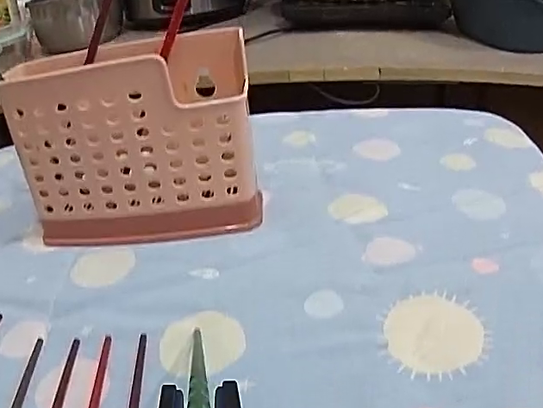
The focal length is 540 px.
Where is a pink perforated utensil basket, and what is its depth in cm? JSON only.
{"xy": [127, 156], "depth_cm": 38.4}
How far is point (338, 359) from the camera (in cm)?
29.3
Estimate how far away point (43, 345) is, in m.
0.342
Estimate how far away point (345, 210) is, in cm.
41.3
